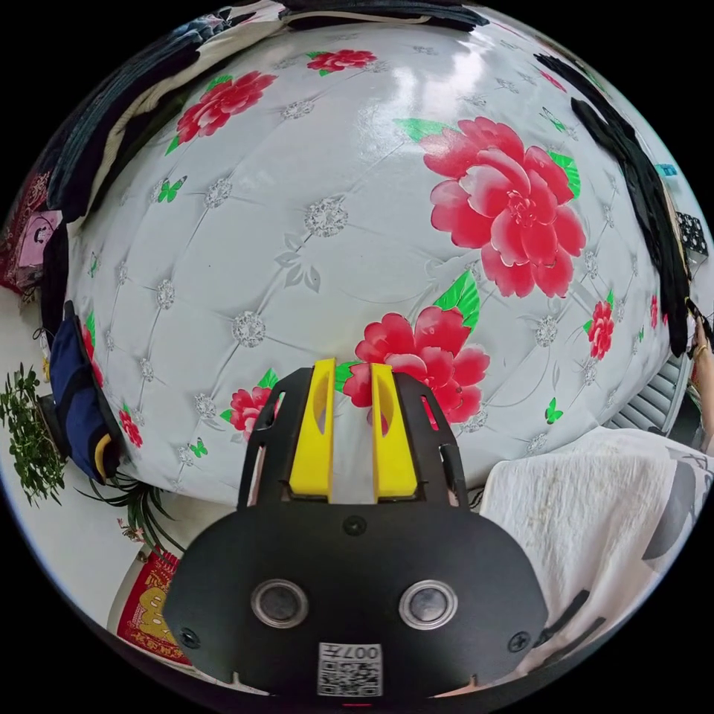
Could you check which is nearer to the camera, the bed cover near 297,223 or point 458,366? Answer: bed cover near 297,223
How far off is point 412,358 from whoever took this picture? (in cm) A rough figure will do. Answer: 16
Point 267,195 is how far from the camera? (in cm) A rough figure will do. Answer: 13
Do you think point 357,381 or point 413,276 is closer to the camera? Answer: point 413,276
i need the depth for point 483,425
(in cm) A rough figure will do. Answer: 18
